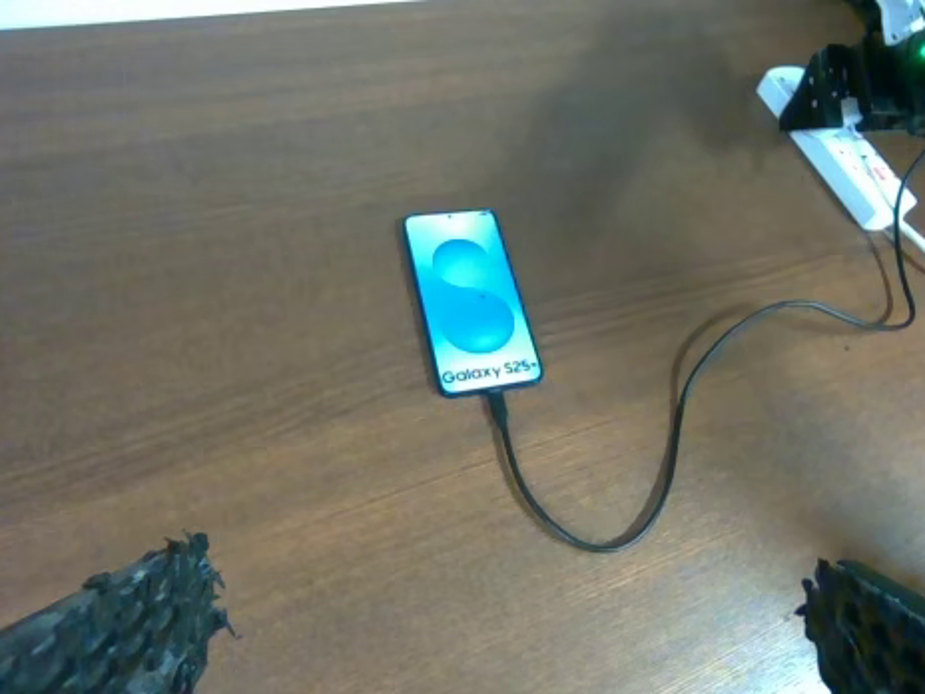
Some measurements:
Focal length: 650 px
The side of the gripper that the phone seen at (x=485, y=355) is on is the left.
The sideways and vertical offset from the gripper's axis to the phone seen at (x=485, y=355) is 1.1 in left and 5.1 in down.
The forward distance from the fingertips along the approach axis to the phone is 13.6 in.
